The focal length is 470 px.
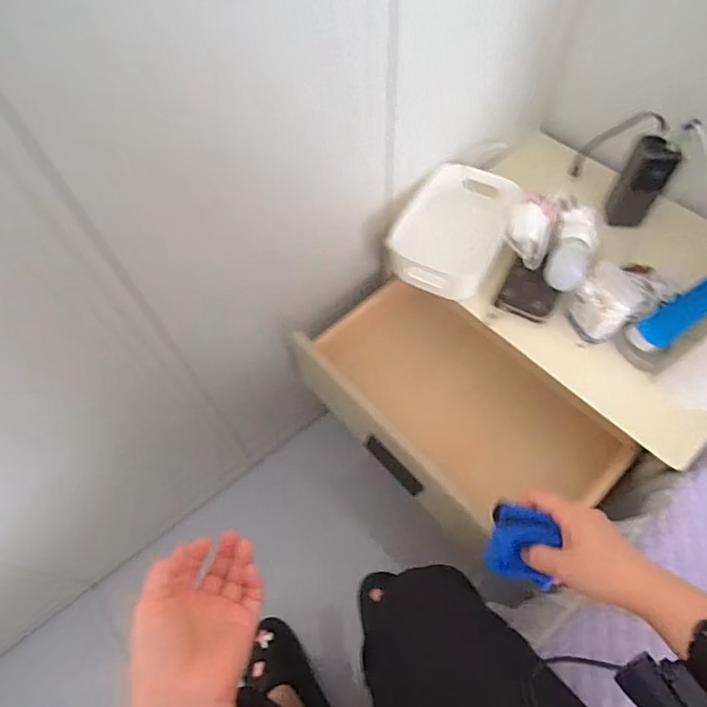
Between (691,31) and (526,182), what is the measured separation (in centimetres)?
27.8

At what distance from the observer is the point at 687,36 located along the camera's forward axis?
638 millimetres

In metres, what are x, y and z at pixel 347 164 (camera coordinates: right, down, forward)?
(-0.009, -0.257, 0.641)

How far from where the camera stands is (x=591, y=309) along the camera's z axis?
1.960ft

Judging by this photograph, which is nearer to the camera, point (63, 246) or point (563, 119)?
point (63, 246)

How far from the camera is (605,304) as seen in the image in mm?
586

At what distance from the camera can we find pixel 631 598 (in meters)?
0.361

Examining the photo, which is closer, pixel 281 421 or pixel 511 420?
pixel 511 420

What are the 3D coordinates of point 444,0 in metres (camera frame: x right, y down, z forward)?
(0.142, -0.552, 0.739)

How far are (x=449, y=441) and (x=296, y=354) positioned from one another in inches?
10.52

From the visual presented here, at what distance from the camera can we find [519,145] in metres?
0.848

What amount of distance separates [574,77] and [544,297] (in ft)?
1.333

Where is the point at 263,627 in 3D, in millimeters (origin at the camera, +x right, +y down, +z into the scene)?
(-164, 497, 856)

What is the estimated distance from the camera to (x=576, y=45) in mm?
740

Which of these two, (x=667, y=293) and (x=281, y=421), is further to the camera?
(x=281, y=421)

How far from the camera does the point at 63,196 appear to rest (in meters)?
0.402

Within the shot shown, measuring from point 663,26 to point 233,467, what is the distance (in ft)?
3.533

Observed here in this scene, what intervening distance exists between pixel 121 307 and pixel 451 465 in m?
0.474

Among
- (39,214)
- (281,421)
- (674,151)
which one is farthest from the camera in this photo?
(281,421)

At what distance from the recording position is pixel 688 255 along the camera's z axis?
26.74 inches

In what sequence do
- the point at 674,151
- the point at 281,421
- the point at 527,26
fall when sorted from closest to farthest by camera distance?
1. the point at 674,151
2. the point at 527,26
3. the point at 281,421

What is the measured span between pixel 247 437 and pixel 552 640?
692 mm

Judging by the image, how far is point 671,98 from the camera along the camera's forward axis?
2.272 feet
